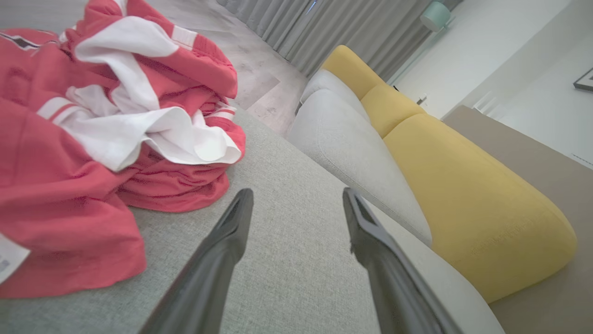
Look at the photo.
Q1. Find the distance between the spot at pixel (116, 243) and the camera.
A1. ~0.128 m

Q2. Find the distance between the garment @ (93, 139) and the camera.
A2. ~0.137 m

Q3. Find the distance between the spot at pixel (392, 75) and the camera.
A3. ~3.381 m

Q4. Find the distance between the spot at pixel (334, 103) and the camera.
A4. ~1.211 m

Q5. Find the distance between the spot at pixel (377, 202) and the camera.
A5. ~0.684 m

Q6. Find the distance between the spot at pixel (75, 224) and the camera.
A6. ~0.114 m

